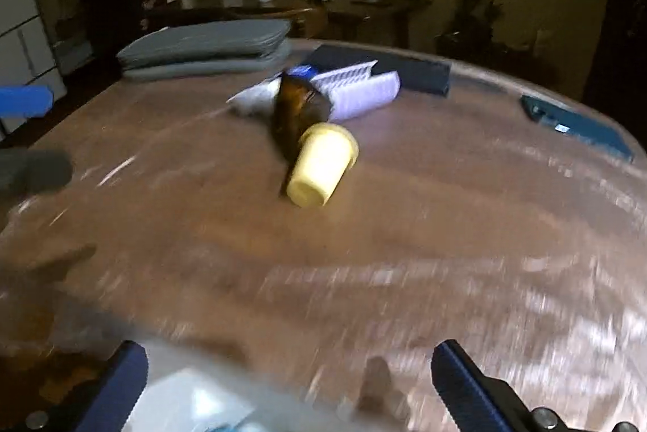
Q1. In this image, is the yellow cup narrower than 0.013 m? Reply YES or NO.
A1. NO

Q2. What's the distance to the yellow cup from the camera position (metres)?
A2. 0.198 m

